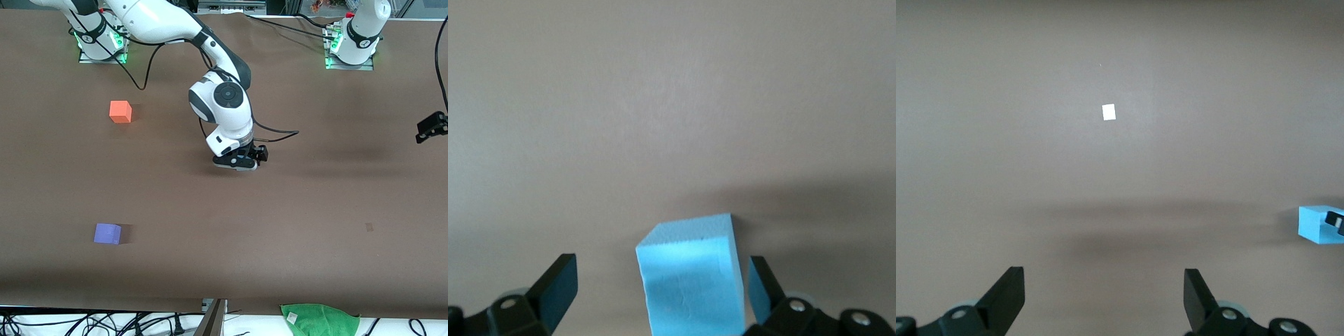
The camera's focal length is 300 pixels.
Relative to where the hand is now, is the blue block located at (690, 279) left or right?
Answer:
right
